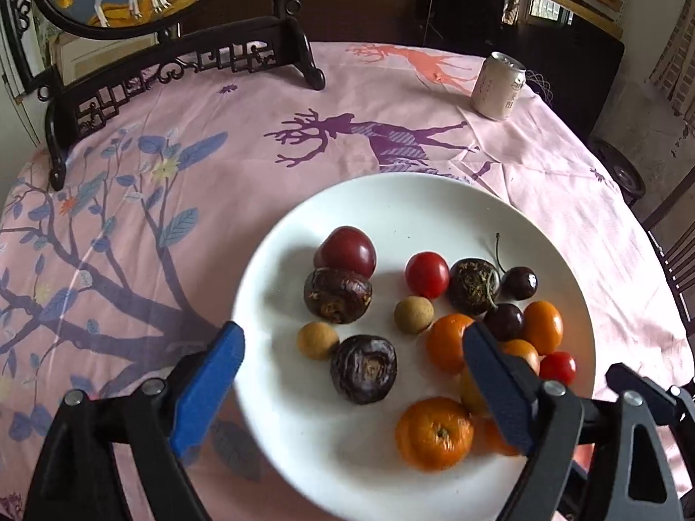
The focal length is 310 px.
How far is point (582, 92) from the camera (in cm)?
105.1
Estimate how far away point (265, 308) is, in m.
0.18
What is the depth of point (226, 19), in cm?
79.1
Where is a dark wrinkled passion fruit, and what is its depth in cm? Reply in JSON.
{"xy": [365, 362], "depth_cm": 15.8}
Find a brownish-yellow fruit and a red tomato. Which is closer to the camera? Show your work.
Brownish-yellow fruit: at (317, 339), depth ≈ 16.9 cm
Red tomato: at (426, 271), depth ≈ 19.6 cm
Depths: 16.9 < 19.6
Answer: brownish-yellow fruit
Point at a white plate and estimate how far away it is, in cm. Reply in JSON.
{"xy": [333, 448], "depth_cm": 14.8}
